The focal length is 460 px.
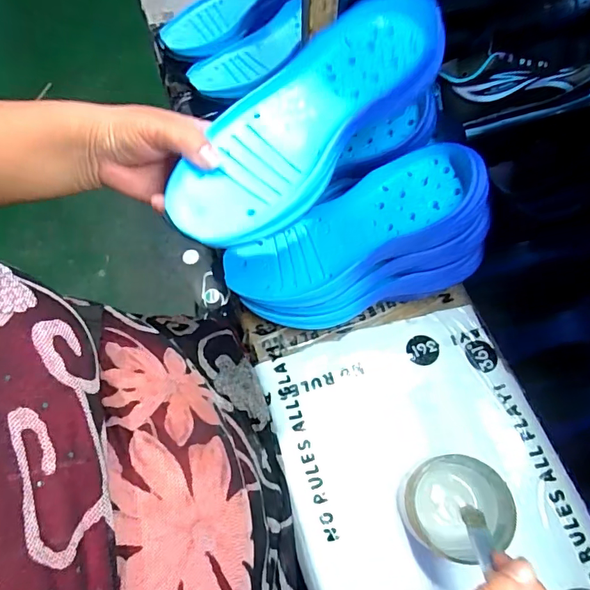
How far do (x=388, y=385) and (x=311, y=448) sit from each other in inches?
3.96

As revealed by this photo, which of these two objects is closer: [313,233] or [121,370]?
[121,370]

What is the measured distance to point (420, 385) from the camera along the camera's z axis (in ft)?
1.54

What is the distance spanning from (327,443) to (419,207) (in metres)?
0.24

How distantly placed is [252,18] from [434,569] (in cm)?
66.8

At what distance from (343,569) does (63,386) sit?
1.045 feet

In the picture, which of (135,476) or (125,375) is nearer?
(135,476)

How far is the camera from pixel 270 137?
0.34m

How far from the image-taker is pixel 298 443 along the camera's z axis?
1.462 feet

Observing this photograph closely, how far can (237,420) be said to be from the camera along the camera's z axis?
42.7 cm

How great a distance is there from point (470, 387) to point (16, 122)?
1.523ft

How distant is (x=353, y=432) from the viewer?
1.477 feet

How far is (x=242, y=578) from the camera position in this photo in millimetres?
289

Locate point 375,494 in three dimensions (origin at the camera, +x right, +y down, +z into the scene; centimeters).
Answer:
(7.4, 18.6, 42.6)

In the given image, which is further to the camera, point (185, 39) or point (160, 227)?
point (160, 227)

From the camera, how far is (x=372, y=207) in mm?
419

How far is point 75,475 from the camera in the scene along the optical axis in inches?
8.03

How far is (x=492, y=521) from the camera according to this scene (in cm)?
37.9

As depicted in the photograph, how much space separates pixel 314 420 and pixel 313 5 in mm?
372

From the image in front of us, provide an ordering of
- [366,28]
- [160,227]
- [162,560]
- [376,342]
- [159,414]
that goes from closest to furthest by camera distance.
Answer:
[162,560] < [159,414] < [366,28] < [376,342] < [160,227]

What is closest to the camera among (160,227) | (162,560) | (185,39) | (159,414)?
(162,560)

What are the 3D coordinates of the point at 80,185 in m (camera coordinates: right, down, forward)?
(-0.173, -0.087, 0.358)

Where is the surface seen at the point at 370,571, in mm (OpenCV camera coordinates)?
(66, 245, 403)
